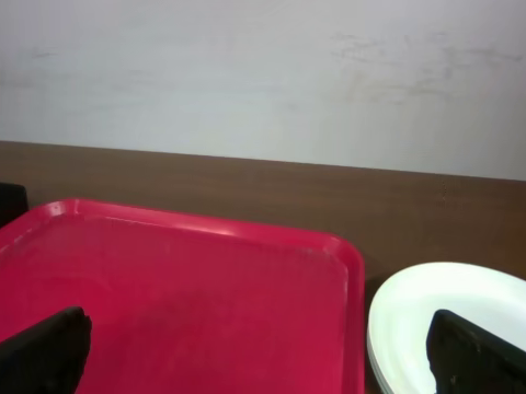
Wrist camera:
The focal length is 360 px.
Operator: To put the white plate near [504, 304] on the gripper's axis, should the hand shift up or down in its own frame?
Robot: down
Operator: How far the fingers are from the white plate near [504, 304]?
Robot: around 316 millimetres
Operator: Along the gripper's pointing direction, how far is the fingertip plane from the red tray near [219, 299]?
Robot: around 194 millimetres
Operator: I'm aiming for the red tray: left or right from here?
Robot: left
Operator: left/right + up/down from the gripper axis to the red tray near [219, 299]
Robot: 36 millimetres left; 159 millimetres down
